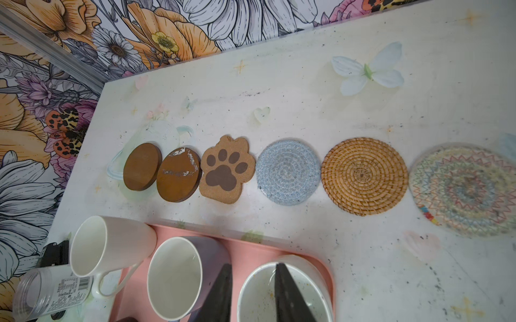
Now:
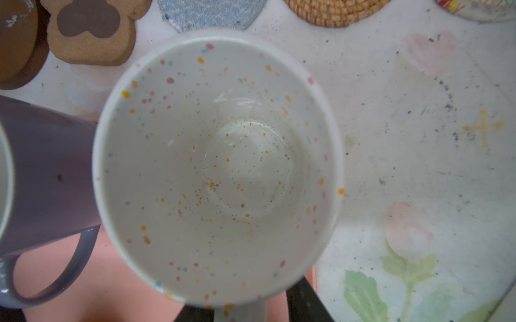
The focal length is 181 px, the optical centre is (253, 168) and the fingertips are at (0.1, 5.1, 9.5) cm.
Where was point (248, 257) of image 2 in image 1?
out of view
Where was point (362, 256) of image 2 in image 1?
out of view
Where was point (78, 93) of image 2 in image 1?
[206, 213]
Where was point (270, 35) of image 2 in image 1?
[316, 209]
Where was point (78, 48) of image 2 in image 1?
[213, 192]
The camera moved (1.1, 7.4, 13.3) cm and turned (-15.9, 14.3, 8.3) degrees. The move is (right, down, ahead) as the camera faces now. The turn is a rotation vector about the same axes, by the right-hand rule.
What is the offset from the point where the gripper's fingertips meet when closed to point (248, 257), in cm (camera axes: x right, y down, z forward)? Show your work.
In image 1: out of view, so can't triangulate
Depth ≈ 8.2 cm
Right of the camera ≈ -0.2 cm
Down from the camera ≈ 3.8 cm
From the fingertips = (right, down, depth) - fingertips = (-0.2, 3.8, 8.2) - (0.1, 5.1, 9.5) = (-0.3, -1.3, -1.3) cm
Between the fingers? maybe
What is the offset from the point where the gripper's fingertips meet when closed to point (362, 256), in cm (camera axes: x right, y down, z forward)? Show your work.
In image 1: out of view, so can't triangulate
Depth ≈ 14.6 cm
Right of the camera ≈ 8.8 cm
Down from the camera ≈ 6.7 cm
From the fingertips = (right, down, depth) - fingertips = (8.8, 6.7, 14.6) - (0.1, 5.1, 9.5) = (8.7, 1.6, 5.1) cm
Between the fingers? no
